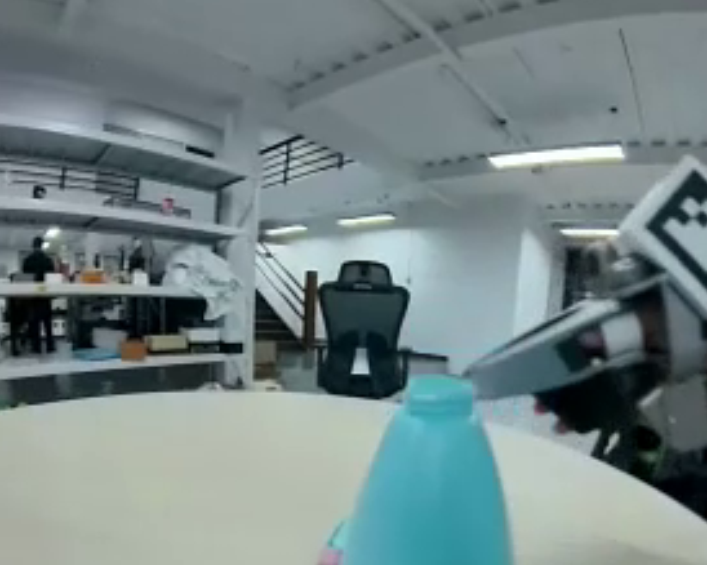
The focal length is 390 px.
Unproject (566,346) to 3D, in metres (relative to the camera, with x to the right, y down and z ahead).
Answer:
(0.107, 0.029, 0.177)

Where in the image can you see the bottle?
[427,558]

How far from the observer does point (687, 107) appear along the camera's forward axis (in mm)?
2454

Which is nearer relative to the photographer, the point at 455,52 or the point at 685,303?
the point at 685,303

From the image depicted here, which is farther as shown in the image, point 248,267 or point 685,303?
point 248,267

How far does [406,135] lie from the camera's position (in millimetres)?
4173

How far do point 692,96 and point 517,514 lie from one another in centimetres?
354.3

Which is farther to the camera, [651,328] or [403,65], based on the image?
[403,65]

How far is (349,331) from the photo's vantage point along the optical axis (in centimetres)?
222.2

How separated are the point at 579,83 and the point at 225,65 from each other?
2.692 metres

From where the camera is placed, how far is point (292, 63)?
3105 mm

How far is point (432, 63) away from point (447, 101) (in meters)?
0.824

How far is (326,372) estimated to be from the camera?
2291 millimetres

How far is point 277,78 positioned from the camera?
10.981 ft

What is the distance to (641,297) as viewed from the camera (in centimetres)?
17.1

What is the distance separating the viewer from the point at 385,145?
448.8 cm

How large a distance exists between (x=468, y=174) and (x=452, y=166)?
0.231 metres

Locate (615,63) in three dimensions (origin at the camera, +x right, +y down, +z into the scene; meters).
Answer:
(1.708, -1.651, 2.328)
